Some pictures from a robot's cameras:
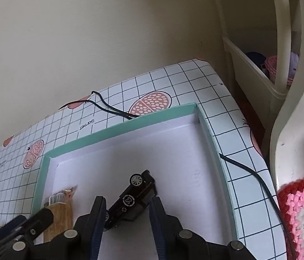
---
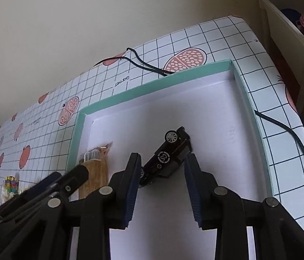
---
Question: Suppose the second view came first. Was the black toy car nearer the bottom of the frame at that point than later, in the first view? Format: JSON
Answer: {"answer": "no"}

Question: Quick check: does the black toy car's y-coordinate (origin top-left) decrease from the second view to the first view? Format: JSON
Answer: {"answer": "no"}

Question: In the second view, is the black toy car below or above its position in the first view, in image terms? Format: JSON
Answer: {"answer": "above"}

